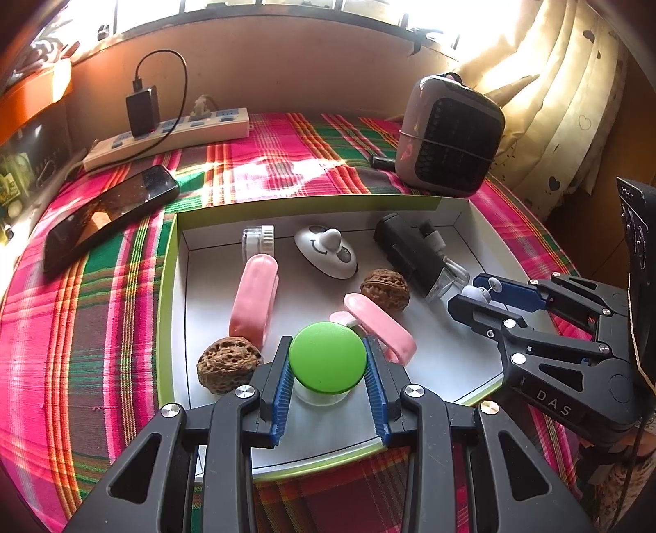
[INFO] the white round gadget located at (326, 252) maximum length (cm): 4.2
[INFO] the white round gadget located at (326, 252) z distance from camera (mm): 148
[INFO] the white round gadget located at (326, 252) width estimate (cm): 2.5
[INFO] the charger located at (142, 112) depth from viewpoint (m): 0.208
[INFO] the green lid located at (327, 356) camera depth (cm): 10.0
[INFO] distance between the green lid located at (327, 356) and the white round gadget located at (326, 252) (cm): 6.7
